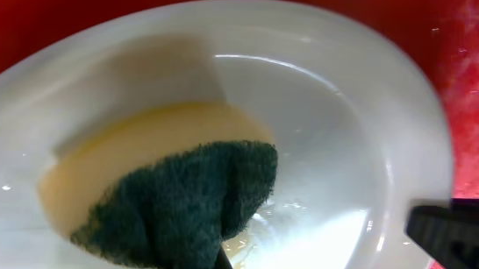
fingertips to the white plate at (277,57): 7 cm
